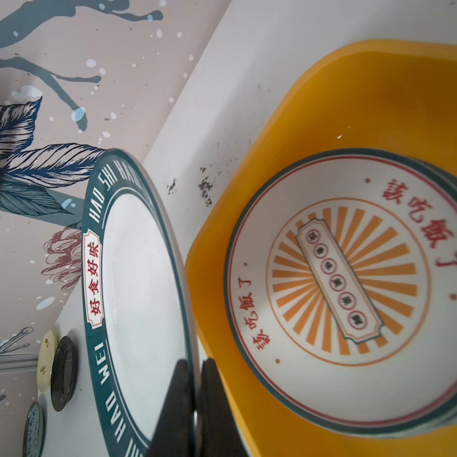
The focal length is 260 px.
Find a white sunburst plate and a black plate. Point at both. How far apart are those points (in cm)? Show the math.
White sunburst plate: pixel (358, 283), depth: about 17.6 cm
Black plate: pixel (64, 375), depth: about 63.0 cm
Difference in the image plane: about 53.5 cm
Depth difference = 63.0 - 17.6 = 45.4 cm
Straight-line distance = sqrt(difference in the image plane^2 + depth difference^2) = sqrt(53.5^2 + 45.4^2) = 70.2 cm
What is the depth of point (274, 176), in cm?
23.1
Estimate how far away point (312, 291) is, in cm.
19.7
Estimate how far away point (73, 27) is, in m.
0.398
